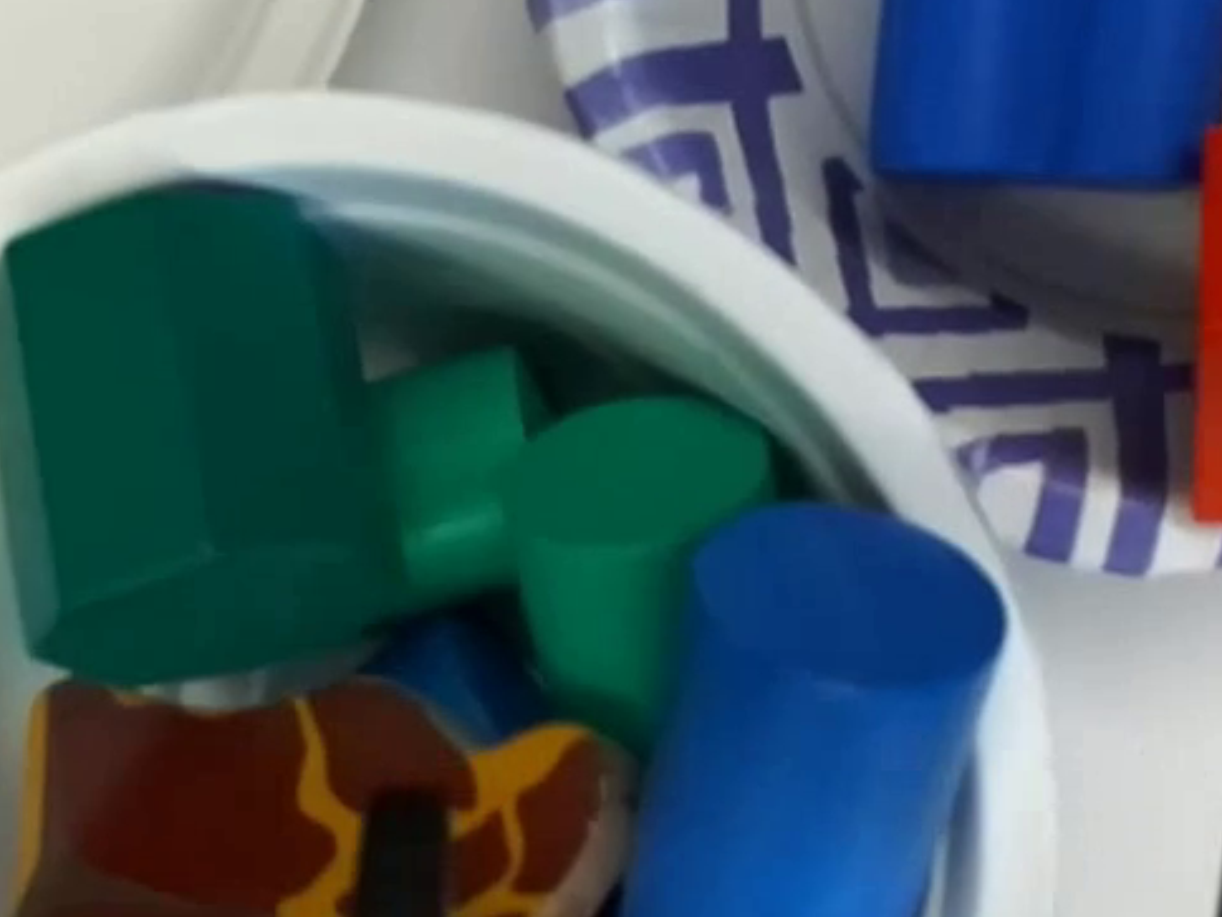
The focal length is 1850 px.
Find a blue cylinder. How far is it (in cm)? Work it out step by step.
Pixel: (842, 640)
Opposite edges: (649, 773), (932, 860)
Apparent span = √((932 - 649)² + (860 - 773)²) = 296 px
True span ≈ 2.9 cm
Depth = focal length × true span / apparent span = 1850 × 2.9 / 296 = 18.1 cm
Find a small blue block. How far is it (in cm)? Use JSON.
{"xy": [448, 660], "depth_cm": 22.0}
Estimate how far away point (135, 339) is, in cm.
18.6
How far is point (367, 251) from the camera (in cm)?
21.0
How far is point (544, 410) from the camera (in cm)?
22.2
